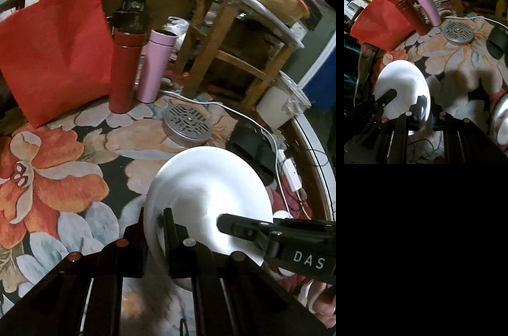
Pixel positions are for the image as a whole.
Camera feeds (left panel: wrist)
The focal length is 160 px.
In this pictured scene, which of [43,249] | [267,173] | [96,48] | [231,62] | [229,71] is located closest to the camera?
[43,249]

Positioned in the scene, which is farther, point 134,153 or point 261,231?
point 134,153

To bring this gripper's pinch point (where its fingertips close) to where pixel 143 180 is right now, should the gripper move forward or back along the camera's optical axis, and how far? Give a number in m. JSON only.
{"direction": "forward", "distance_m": 0.200}

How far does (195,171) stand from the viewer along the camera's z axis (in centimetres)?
12.9

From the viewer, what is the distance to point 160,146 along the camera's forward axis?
0.383 metres

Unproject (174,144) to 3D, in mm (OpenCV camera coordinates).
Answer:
(17, -58, 399)

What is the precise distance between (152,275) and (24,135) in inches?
17.42

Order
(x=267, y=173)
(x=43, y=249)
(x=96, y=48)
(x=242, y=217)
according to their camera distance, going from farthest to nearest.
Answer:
1. (x=267, y=173)
2. (x=96, y=48)
3. (x=43, y=249)
4. (x=242, y=217)

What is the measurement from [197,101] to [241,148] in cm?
22.7

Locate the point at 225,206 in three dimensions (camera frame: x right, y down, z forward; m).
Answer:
(0.053, 0.036, 0.139)

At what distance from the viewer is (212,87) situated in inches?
24.70

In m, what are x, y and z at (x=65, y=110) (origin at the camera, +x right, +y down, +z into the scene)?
(-0.260, -0.149, 0.327)

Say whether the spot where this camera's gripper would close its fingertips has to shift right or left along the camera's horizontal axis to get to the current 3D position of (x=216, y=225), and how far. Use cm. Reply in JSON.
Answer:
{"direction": "right", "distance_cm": 5.4}

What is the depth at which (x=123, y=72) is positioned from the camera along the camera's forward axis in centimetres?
28.8

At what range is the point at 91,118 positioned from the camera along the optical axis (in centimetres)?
36.3

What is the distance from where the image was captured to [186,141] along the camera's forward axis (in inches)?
15.05

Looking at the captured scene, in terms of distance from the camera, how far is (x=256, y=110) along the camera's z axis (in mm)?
672

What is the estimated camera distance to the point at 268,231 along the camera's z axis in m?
0.084

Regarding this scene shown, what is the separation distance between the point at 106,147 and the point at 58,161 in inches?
4.46

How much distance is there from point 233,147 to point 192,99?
22.0 cm

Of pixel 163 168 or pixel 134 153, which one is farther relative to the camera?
pixel 134 153

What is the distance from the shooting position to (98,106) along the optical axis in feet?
1.275

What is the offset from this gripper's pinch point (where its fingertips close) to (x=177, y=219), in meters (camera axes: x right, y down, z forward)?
(0.017, 0.006, 0.002)

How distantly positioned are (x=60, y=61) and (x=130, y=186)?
0.299 meters

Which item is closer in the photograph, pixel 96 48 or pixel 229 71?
pixel 96 48

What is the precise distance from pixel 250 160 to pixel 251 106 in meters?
0.291

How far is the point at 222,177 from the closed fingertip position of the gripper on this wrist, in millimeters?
64
